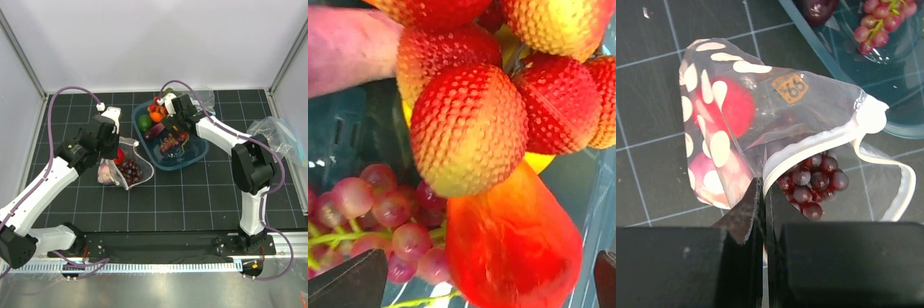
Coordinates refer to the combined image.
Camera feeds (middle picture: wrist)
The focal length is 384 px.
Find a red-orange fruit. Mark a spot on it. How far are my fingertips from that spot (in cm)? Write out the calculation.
Where the fingertips would meet: at (488, 257), depth ≈ 14.9 cm
Red-orange fruit: at (513, 245), depth ≈ 14.5 cm
Forward = object depth - fingertip depth = 14.5 - 14.9 = -0.4 cm
Right of the fingertips ≈ 1.0 cm
Down from the fingertips ≈ -0.5 cm
Straight-line distance = √(forward² + right² + down²) = √((-0.4)² + 1.0² + (-0.5)²) = 1.2 cm
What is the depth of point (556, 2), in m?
0.099
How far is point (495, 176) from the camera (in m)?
0.110
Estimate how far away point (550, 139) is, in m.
0.128
